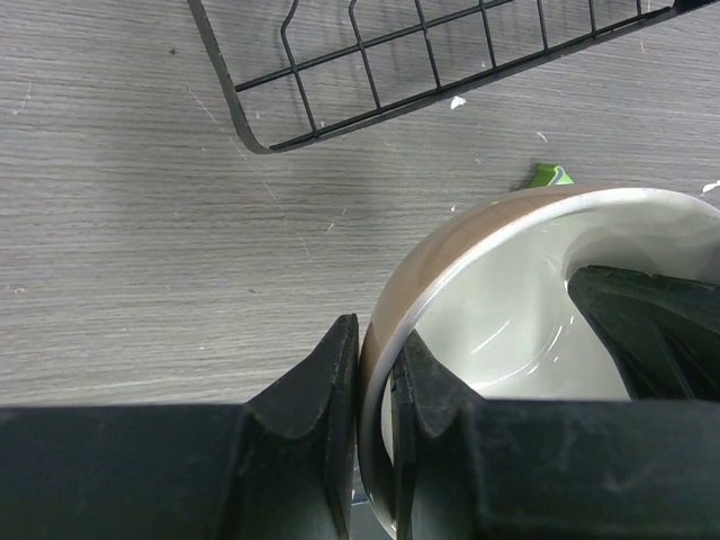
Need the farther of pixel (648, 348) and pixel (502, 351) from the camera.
My answer is pixel (502, 351).

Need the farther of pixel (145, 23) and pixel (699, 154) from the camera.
My answer is pixel (699, 154).

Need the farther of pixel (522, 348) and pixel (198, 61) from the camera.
My answer is pixel (198, 61).

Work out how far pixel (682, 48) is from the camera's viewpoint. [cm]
Estimated at 33 centimetres.

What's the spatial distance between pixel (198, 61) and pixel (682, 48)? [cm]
That's roughly 32 centimetres.

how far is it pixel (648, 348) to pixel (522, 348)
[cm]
Looks like 5 centimetres.

